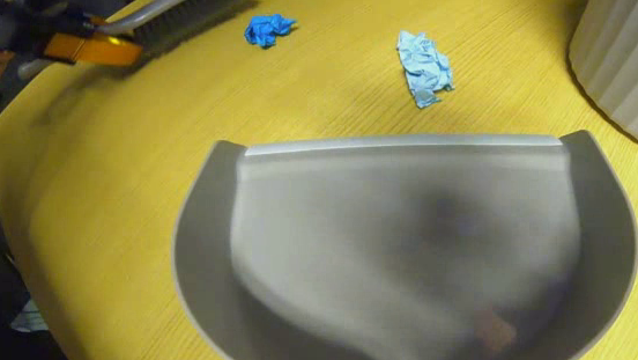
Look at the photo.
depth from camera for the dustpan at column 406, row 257 ~16.5 cm
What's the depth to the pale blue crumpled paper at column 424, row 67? ~26.0 cm
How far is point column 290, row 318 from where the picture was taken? ~15.9 cm
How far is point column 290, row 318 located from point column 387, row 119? ~17.3 cm
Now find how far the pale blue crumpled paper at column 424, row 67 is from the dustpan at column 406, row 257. ~17.1 cm
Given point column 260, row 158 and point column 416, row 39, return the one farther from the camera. point column 416, row 39
